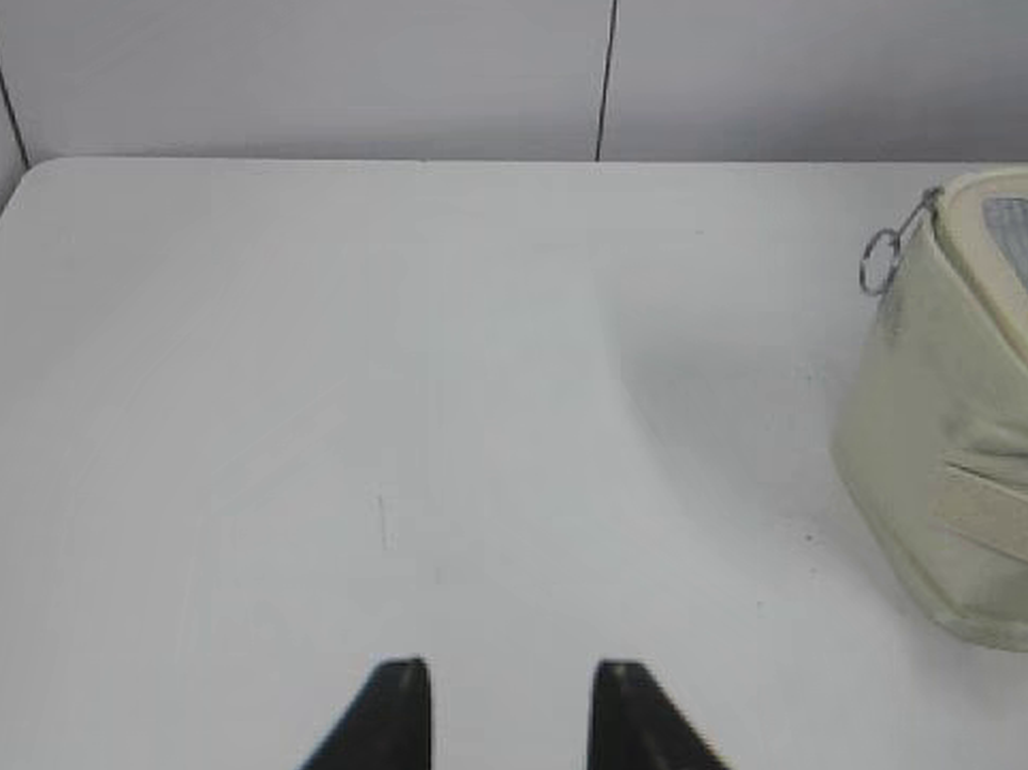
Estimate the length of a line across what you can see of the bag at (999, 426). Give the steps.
Physical span ≈ 19.5 cm
Endpoints: (999, 167), (999, 647)
Span in the image = 647 − 167 = 480 px
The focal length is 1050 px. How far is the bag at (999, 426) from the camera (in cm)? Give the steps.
Depth = focal length × physical span ÷ span in the image = 1050 × 19.5 ÷ 480 = 42.7 cm
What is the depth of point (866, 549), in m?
0.470
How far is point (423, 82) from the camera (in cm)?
70.3
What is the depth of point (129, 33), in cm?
67.0
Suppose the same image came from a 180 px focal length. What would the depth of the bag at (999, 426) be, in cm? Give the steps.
Depth = focal length × physical span ÷ span in the image = 180 × 19.5 ÷ 480 = 7.3 cm
